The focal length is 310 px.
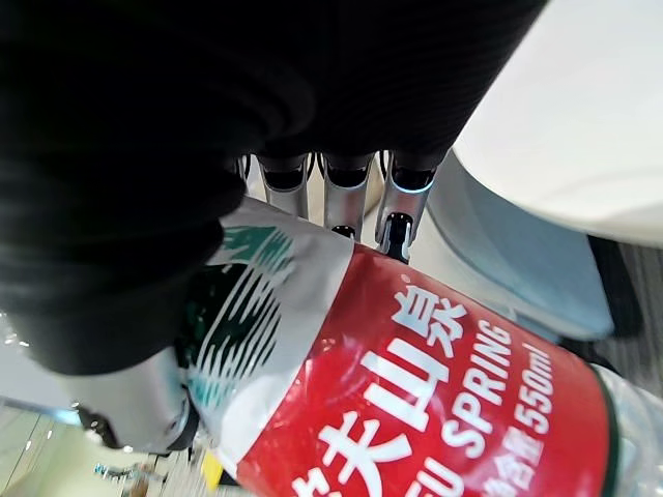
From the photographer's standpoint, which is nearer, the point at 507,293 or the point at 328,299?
the point at 328,299

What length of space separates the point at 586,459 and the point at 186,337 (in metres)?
0.094

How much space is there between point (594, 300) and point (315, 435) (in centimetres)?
55.8

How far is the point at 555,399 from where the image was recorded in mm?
74

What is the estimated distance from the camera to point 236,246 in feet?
0.274

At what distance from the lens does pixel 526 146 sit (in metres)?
0.204

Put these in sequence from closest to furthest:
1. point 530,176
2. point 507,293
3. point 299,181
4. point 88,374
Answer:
point 88,374 < point 299,181 < point 530,176 < point 507,293

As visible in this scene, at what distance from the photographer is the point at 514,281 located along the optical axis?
1.319 feet

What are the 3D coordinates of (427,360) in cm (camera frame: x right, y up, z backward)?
(2.5, -2.4, -7.5)

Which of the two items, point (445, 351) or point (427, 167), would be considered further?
point (427, 167)

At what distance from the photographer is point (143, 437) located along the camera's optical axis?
7.3cm

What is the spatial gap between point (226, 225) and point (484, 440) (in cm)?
8.0

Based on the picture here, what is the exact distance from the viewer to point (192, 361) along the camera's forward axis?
7.5 cm

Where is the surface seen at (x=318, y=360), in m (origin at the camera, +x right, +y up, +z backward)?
(-0.001, -0.024, -0.074)

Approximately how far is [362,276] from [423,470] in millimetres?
45

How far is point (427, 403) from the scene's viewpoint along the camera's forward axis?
7.0 cm

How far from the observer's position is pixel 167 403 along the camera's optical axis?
71 millimetres

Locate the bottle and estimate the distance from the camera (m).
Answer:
(435, 404), 0.070 m
